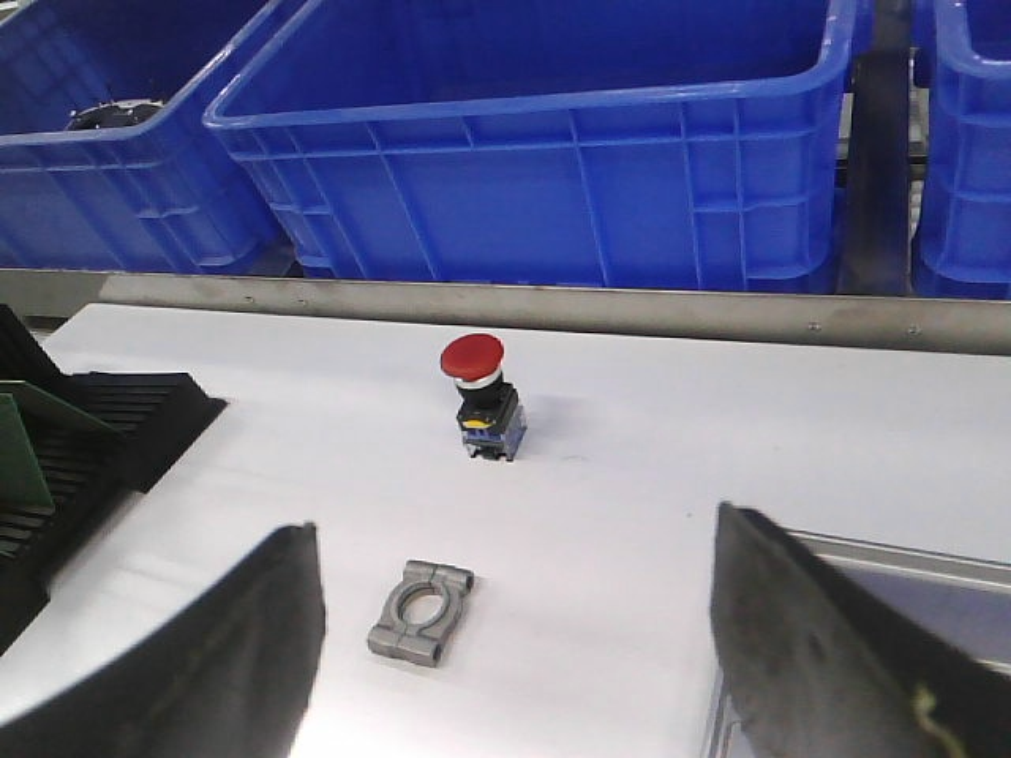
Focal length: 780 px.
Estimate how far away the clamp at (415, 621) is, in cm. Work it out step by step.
True size ~ 5.1 cm
Opposite edges: (399, 657), (442, 565)
Apparent size = sqrt((442 - 399)**2 + (657 - 565)**2) = 102 px
Depth = focal length * true size / apparent size = 780 * 5.1 / 102 = 39.0 cm
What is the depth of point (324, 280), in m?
0.641
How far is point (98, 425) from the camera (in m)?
0.530
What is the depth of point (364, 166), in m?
0.537
